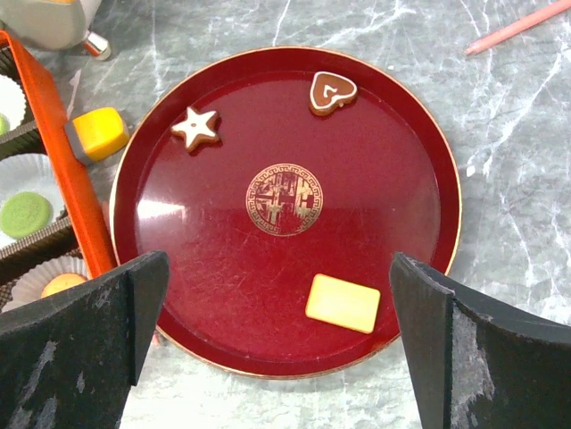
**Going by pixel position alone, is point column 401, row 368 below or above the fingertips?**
below

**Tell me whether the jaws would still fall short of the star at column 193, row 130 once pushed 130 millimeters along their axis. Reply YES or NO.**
YES

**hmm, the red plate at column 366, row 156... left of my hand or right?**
right

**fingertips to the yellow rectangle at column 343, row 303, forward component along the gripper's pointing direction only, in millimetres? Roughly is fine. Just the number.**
65

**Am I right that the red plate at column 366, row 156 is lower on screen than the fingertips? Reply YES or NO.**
NO

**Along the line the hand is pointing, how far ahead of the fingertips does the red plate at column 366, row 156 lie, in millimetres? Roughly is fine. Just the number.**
193

